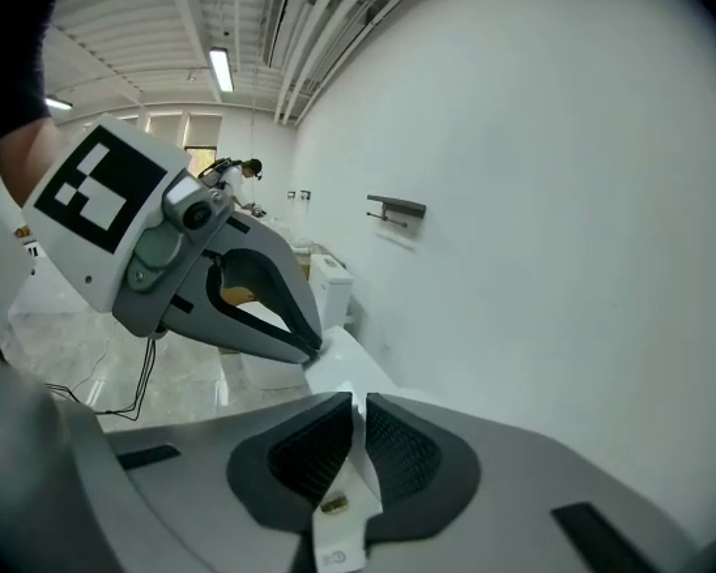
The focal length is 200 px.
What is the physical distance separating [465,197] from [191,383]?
63.70 inches

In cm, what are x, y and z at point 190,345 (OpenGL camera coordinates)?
(-121.3, -40.7, -114.0)

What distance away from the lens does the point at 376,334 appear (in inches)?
38.65

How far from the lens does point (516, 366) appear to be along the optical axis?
40.7 centimetres

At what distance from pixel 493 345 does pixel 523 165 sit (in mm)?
502

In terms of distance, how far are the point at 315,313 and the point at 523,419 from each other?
0.61 metres

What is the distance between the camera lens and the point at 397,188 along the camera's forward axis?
33.34 inches

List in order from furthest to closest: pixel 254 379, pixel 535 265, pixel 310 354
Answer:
pixel 254 379
pixel 535 265
pixel 310 354

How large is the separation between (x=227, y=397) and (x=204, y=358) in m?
0.38

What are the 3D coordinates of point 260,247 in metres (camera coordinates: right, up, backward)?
(-0.068, 0.028, -0.131)

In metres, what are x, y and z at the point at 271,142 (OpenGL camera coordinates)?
(-1.745, 2.918, -3.355)

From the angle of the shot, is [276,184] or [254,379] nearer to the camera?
[254,379]

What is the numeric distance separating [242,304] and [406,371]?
95.3 cm

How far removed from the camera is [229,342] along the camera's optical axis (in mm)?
108

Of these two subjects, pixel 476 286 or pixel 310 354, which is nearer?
pixel 310 354

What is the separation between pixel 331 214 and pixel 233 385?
1.40 meters

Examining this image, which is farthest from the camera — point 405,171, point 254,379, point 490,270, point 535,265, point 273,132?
point 273,132

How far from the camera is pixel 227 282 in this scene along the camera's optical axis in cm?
15.3

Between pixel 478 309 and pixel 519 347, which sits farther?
pixel 478 309

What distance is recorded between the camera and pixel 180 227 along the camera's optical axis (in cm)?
9.0

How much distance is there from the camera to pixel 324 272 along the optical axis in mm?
926

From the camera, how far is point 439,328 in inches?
25.39

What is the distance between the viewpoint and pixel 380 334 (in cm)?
95.0
